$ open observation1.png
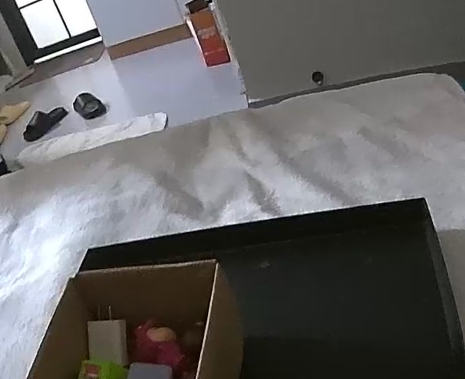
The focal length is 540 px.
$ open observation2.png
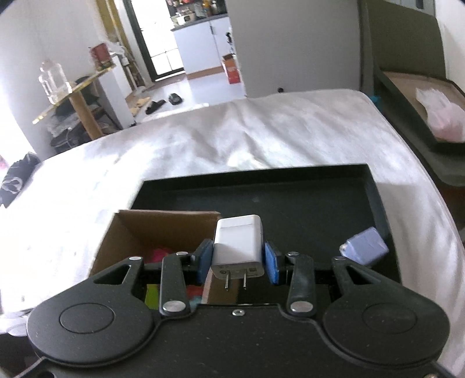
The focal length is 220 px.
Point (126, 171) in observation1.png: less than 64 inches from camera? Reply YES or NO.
YES
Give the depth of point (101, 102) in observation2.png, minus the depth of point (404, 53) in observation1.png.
-14.9 inches
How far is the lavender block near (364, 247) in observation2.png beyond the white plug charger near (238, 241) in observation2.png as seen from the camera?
roughly 3.1 inches
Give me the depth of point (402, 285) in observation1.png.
roughly 19.1 inches
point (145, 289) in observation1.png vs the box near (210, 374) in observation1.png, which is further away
point (145, 289) in observation1.png
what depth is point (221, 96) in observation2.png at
roughly 69.7 inches
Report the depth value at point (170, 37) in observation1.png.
roughly 110.1 inches
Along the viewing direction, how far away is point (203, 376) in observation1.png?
roughly 13.9 inches
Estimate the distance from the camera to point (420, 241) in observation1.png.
roughly 20.6 inches
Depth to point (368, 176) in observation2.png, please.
roughly 10.9 inches
